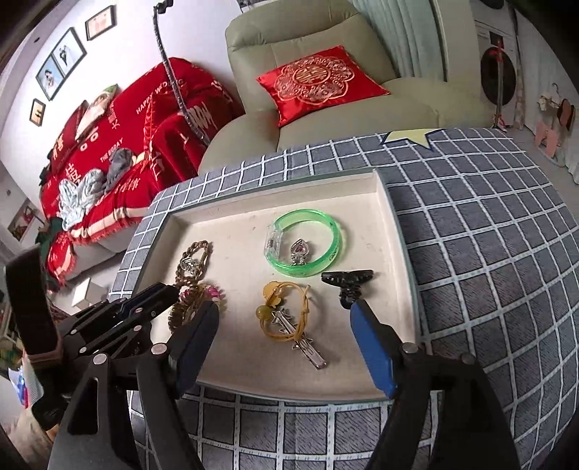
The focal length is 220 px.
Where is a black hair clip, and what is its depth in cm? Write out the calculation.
Position in the image: (350, 281)
Endpoints: (347, 271), (349, 309)
Apparent size = sqrt((349 - 347)^2 + (309 - 271)^2) = 38 px
Actual size ≈ 3.0 cm
Depth = focal length * actual size / apparent size = 220 * 3.0 / 38 = 17.4 cm
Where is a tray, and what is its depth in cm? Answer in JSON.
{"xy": [244, 361], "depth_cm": 17.1}
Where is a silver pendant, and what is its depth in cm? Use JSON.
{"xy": [300, 248], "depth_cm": 21.4}
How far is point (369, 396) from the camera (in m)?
0.103
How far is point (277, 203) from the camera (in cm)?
26.5
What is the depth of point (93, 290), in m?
1.138
